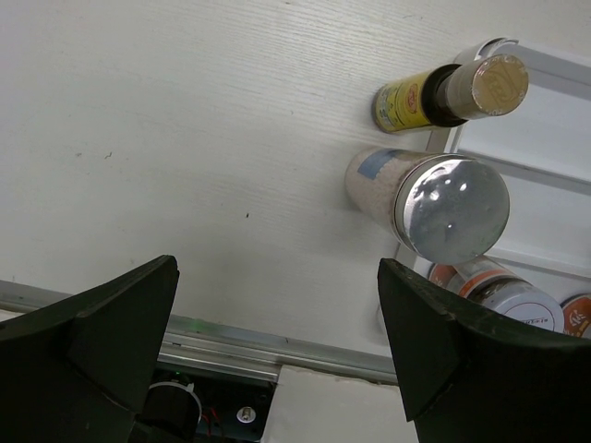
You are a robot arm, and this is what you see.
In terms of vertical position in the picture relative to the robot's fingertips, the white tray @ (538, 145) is further up.
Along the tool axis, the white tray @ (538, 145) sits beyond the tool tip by 17.7 centimeters.
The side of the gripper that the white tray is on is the right.
